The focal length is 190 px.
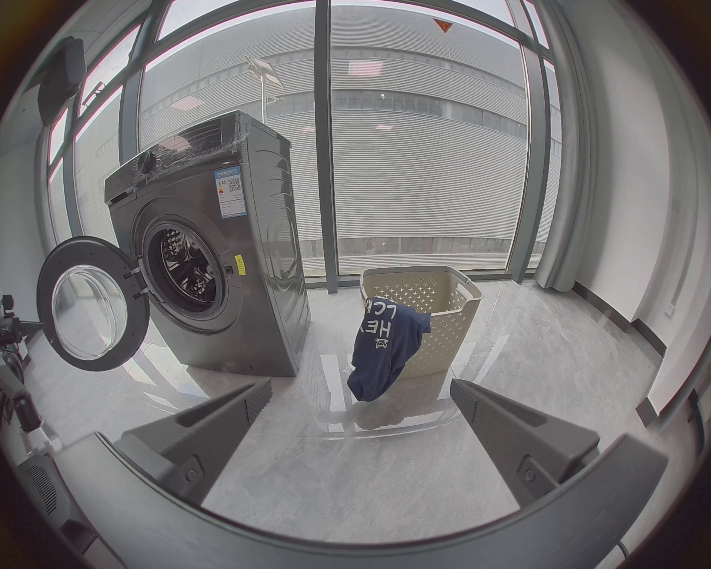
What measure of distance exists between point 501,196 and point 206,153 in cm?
168.8

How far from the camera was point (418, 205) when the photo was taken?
118.0 centimetres

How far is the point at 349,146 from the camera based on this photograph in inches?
38.65

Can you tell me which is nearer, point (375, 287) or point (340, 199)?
point (375, 287)

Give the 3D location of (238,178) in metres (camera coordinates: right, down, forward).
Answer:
(-0.256, -0.229, 0.347)

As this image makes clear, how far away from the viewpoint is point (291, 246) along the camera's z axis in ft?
2.29

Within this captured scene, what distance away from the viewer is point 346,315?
3.417ft

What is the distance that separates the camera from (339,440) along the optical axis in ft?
1.59

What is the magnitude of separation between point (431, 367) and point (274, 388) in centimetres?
59.9

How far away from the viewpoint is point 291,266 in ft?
2.27

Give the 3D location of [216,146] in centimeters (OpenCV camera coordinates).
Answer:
(-29.6, -29.2, 29.9)

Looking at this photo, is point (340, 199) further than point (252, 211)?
Yes

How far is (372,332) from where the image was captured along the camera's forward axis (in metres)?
0.49

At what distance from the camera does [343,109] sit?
2.860ft

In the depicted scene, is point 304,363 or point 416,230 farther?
point 416,230

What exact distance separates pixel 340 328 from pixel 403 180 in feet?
3.15

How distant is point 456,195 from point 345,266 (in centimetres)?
91.6
